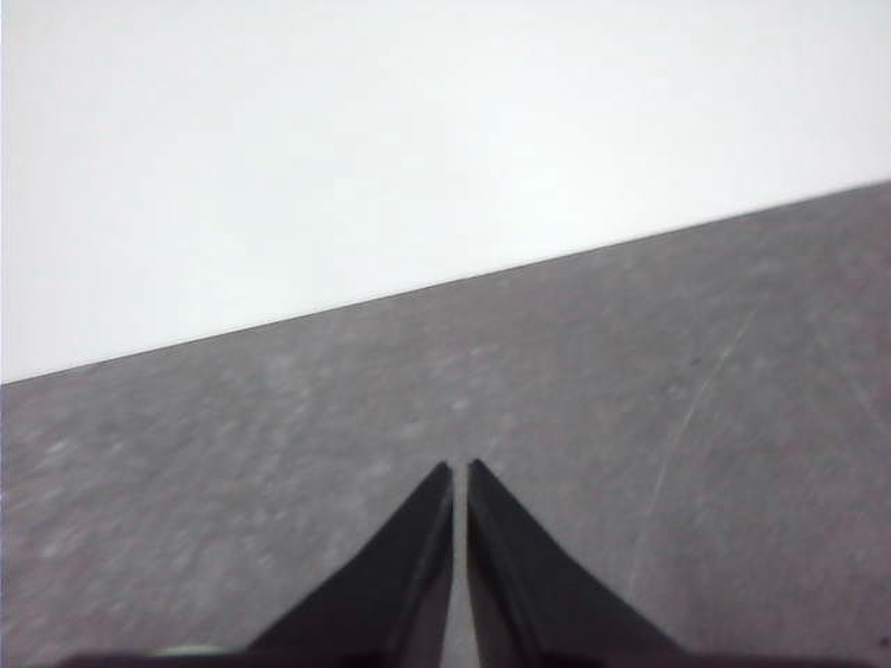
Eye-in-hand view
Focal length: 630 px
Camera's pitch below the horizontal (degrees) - 26 deg
